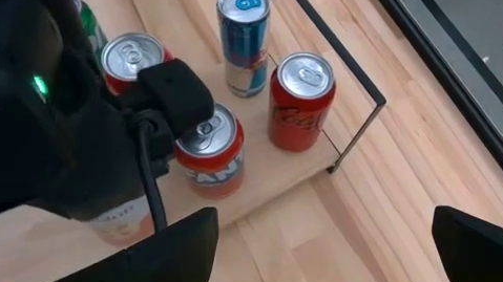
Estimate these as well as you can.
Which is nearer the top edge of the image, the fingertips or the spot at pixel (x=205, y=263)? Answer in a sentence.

The fingertips are nearer the top of the image than the spot at pixel (x=205, y=263).

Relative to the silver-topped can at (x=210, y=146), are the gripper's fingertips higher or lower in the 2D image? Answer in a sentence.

The gripper's fingertips are lower in the 2D image.

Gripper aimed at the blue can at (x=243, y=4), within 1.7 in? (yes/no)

no

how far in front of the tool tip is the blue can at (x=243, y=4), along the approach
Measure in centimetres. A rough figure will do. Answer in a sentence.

Along the tool axis, the blue can at (x=243, y=4) sits beyond the tool tip by 27 cm.

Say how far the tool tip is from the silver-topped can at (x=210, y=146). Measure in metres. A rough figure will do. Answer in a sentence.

The distance separating the silver-topped can at (x=210, y=146) from the fingertips is 0.20 m.

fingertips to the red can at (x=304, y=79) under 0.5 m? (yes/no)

yes

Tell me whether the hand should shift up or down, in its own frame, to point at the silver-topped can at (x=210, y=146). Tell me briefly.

It's down.

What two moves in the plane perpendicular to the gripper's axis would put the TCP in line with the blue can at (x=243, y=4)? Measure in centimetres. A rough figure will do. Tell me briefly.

Move 7 cm to the left and 8 cm up.

